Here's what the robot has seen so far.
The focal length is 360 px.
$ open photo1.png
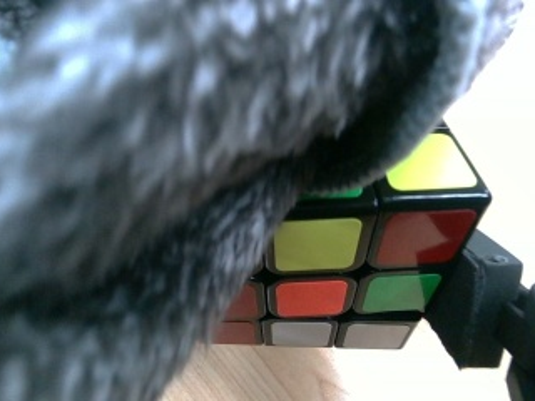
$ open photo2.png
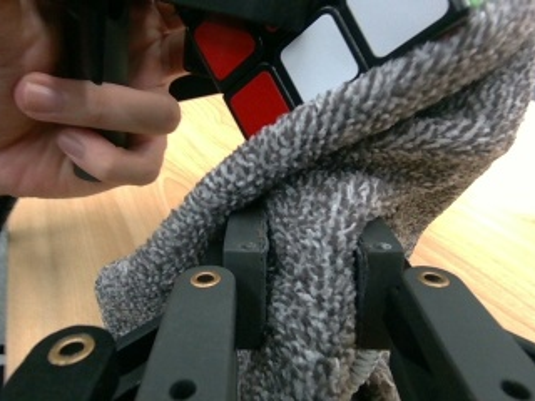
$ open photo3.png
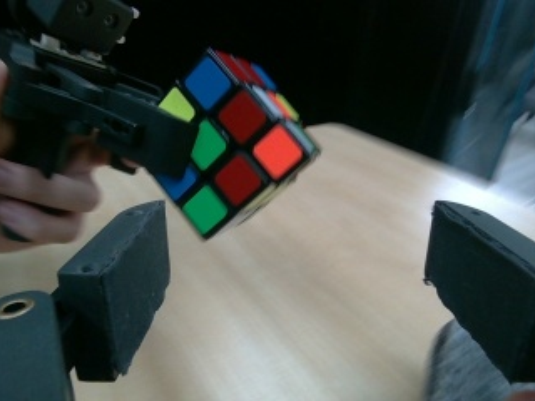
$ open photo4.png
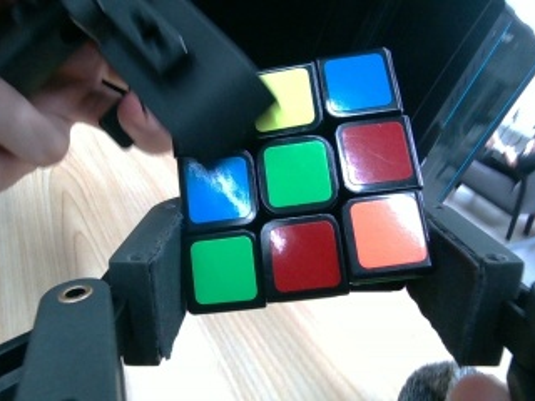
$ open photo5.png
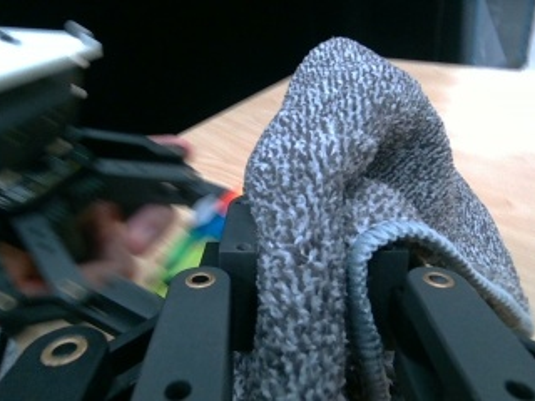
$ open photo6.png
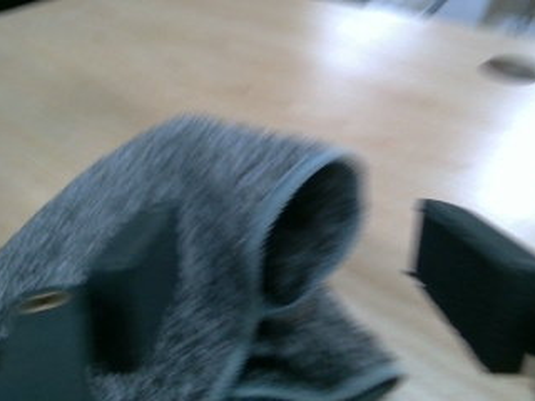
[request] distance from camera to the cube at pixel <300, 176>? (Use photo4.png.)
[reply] ~83 mm
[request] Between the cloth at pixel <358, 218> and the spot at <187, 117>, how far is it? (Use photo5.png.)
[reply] ~1085 mm
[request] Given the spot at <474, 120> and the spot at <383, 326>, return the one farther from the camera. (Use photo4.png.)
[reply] the spot at <474, 120>
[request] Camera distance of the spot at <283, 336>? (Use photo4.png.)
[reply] ~243 mm
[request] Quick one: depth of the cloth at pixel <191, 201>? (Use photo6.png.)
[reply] ~125 mm
